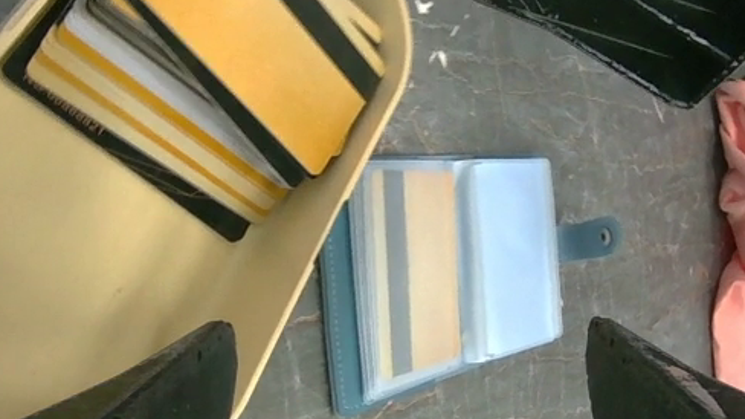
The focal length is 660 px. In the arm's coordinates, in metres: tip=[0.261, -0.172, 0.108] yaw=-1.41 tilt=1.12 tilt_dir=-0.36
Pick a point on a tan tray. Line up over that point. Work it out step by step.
Tan tray: at (22, 268)
Going straight down, the gripper lands at: (265, 321)
Error right in the image ≈ -0.050 m
Error up in the image ≈ 0.015 m
Image right, in the arm's axes = (cos(yaw), sin(yaw)) = (cos(-1.41), sin(-1.41)) = (0.160, -0.987)
Image up, in the arm's axes = (-sin(yaw), cos(yaw)) = (0.987, 0.160)
Move = error right * image right + error up * image up = -0.050 * (0.160, -0.987) + 0.015 * (0.987, 0.160) = (0.007, 0.052) m
New position = tip + move = (0.261, -0.172) + (0.007, 0.052) = (0.268, -0.120) m
Length of the move = sqrt(0.007^2 + 0.052^2) = 0.052 m
Lined up to begin with (within 0.02 m)? 0.052 >= 0.02, so no
